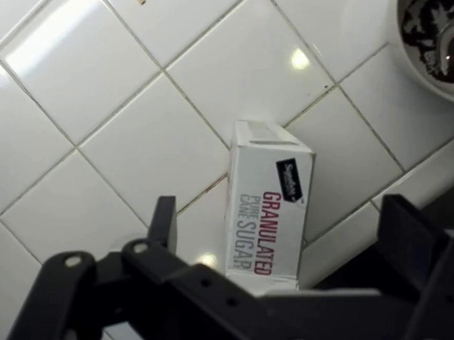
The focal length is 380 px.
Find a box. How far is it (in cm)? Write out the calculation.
Location: (270, 170)
Opposite edges: (227, 204), (305, 214)
Apparent span = sqrt((305 - 227)**2 + (214 - 204)**2) = 79 px
Real span ~ 3.9 cm
Distance = focal length * real span / apparent span = 380 * 3.9 / 79 = 18.8 cm
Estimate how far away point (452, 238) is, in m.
0.119
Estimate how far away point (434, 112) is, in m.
0.339
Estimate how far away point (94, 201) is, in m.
0.369
